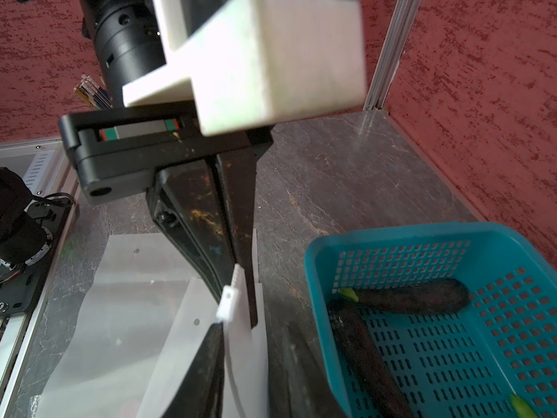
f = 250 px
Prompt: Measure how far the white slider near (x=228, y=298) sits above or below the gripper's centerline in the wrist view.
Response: 0.7 cm up

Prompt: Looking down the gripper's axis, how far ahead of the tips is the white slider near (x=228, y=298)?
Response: about 1.1 cm

